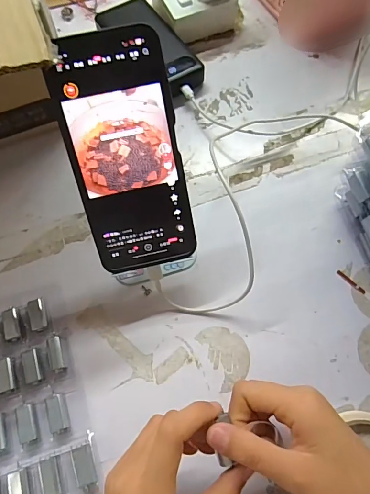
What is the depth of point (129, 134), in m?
0.273
